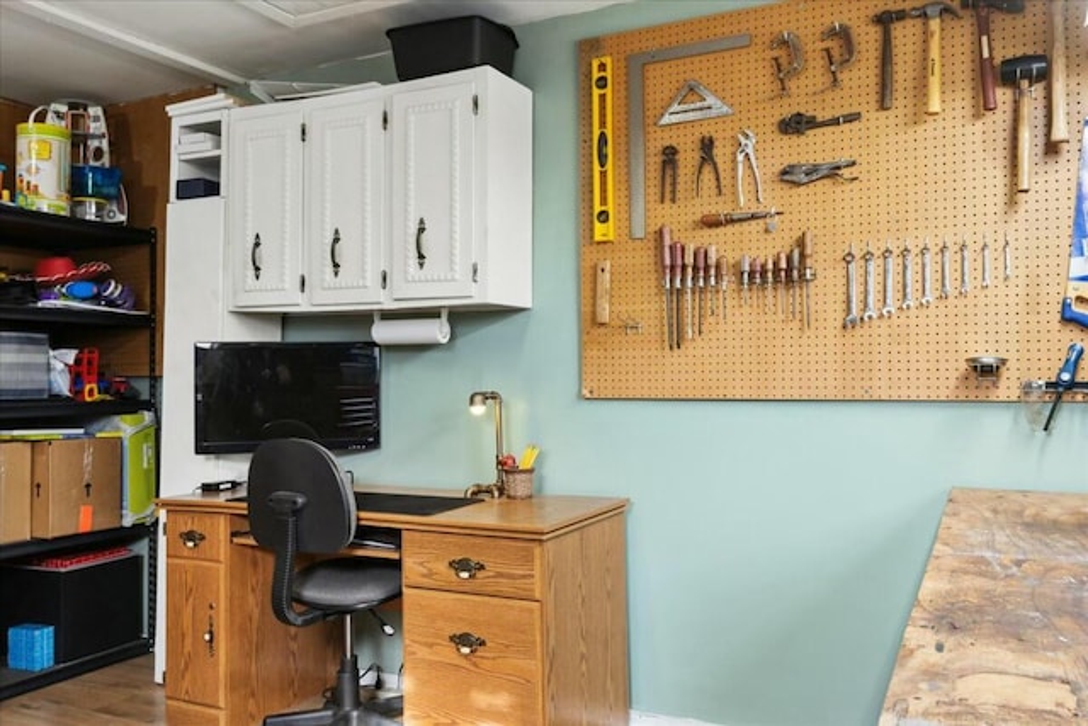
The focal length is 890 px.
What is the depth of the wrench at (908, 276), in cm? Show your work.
Edges: (907, 244), (908, 308)
Real size across the view: about 18.1 cm
Size in pixels = sqrt((908 - 907)^2 + (308 - 244)^2) = 64 px
Depth = focal length * real size / size in pixels = 890 * 18.1 / 64 = 251.7 cm
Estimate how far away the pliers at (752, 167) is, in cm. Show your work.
Edges: (740, 130), (745, 205)
Real size across the view: about 23.2 cm
Size in pixels = sqrt((745 - 740)^2 + (205 - 130)^2) = 75 px
Depth = focal length * real size / size in pixels = 890 * 23.2 / 75 = 275.3 cm
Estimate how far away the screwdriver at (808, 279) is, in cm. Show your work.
Edges: (805, 230), (810, 327)
Real size across the view: about 28.7 cm
Size in pixels = sqrt((810 - 805)^2 + (327 - 230)^2) = 97 px
Depth = focal length * real size / size in pixels = 890 * 28.7 / 97 = 263.3 cm
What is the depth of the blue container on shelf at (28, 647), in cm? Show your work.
Edges: (6, 647), (54, 647)
Real size across the view: about 18.8 cm
Size in pixels = 54 - 6 = 48 px
Depth = focal length * real size / size in pixels = 890 * 18.8 / 48 = 348.6 cm
